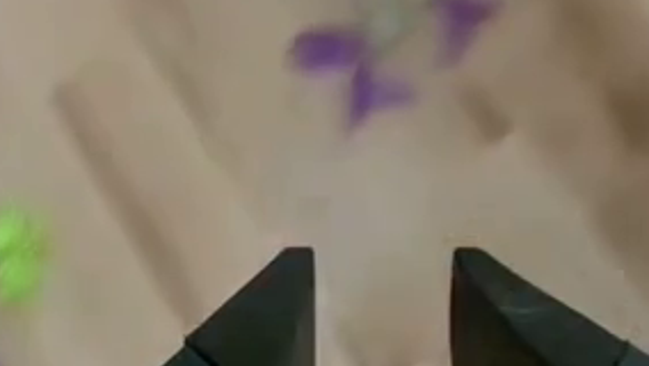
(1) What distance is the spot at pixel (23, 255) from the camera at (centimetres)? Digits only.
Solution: 27.4
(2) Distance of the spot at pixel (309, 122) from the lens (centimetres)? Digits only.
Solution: 25.5
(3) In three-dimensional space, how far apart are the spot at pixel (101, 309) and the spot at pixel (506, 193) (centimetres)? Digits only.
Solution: 14.6
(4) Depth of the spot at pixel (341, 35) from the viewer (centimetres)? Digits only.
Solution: 25.5
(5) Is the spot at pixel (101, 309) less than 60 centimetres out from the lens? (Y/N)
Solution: Y
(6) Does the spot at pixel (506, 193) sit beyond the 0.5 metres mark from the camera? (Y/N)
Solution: N
